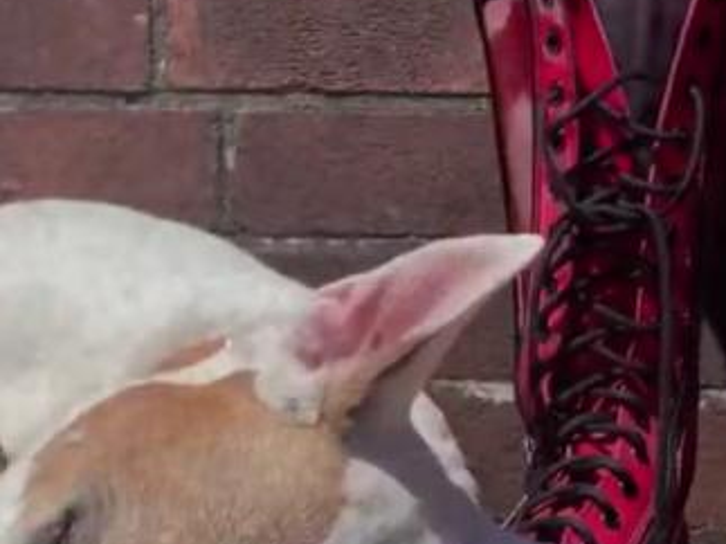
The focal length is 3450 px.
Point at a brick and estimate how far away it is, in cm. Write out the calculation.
Location: (322, 28)
Opposite edges: (169, 23), (475, 32)
Apparent span = sqrt((475 - 169)**2 + (32 - 23)**2) = 306 px
True span ~ 18.3 cm
Depth = focal length * true span / apparent span = 3450 * 18.3 / 306 = 206.3 cm
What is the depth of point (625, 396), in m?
1.751
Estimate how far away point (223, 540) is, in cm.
149.1
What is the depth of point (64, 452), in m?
1.525
